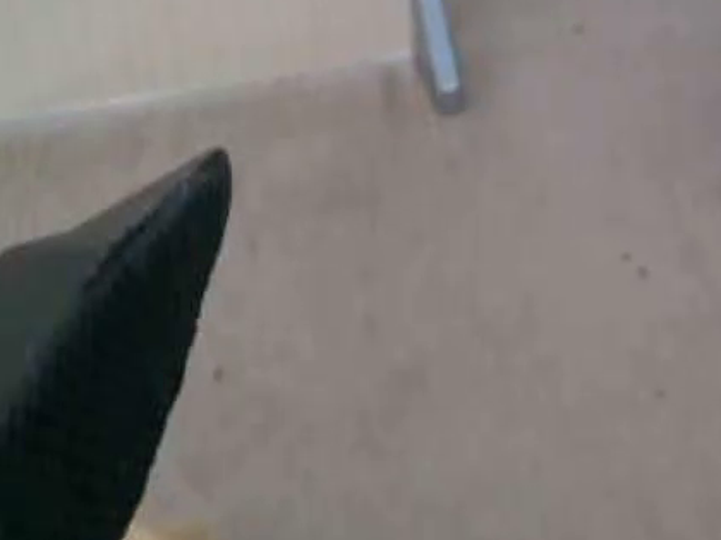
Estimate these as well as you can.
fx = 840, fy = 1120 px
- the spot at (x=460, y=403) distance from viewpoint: 72 cm
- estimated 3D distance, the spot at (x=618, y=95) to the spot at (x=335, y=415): 54 cm
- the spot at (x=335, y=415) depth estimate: 74 cm
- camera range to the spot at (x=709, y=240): 83 cm
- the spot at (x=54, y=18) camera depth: 112 cm
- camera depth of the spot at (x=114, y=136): 113 cm
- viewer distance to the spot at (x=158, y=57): 116 cm
